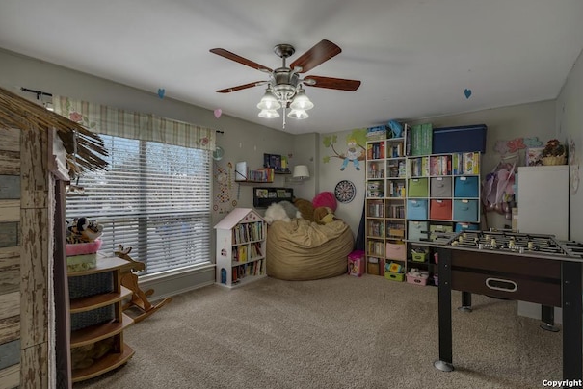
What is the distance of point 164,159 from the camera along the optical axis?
129 inches

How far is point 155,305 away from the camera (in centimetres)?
292

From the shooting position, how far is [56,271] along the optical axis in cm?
115

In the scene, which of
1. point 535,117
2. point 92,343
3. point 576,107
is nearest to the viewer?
point 92,343

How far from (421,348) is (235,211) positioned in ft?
8.85

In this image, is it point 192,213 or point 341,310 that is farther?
point 192,213

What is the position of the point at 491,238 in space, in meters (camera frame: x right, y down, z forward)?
(1.59, 0.35, 2.18)

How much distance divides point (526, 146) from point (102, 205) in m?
4.82

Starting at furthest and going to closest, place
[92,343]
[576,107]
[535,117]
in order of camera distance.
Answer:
1. [535,117]
2. [576,107]
3. [92,343]

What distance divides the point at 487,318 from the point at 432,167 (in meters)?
1.93

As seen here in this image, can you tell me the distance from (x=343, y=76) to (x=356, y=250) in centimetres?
280

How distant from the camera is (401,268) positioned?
12.8 ft

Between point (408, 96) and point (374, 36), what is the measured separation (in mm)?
1425

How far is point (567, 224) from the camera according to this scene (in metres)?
2.53

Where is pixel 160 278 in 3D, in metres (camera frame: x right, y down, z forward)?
(-1.46, 0.94, 3.17)

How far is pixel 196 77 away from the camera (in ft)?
8.80

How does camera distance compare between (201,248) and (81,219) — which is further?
(201,248)

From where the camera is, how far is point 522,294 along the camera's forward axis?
164 cm

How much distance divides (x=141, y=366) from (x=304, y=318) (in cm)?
136

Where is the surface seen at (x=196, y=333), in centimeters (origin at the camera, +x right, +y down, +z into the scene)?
(-80, 117, 239)

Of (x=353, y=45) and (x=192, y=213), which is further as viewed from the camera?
(x=192, y=213)

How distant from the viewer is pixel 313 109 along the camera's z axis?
3679 millimetres

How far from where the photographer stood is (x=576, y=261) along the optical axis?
4.74 feet
